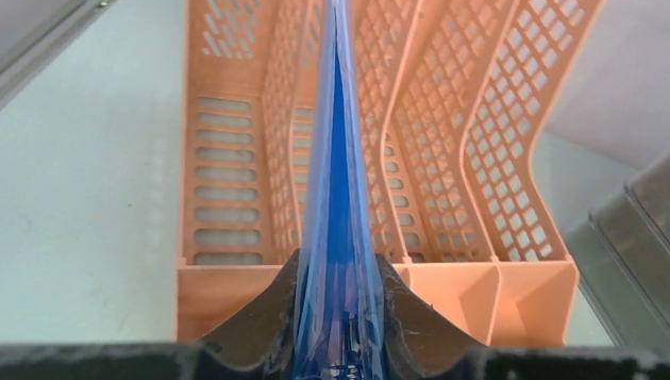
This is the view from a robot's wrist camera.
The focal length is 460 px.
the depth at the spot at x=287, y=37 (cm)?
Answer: Estimated at 38.7 cm.
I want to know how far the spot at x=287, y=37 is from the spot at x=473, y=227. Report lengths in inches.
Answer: Straight line: 8.8 in.
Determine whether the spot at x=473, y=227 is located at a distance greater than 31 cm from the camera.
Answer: yes
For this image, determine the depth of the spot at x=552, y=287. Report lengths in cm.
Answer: That's 40.3 cm.
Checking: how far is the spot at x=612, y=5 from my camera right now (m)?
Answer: I'd estimate 0.523 m.
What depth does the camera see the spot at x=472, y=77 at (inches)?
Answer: 15.8 in or so.
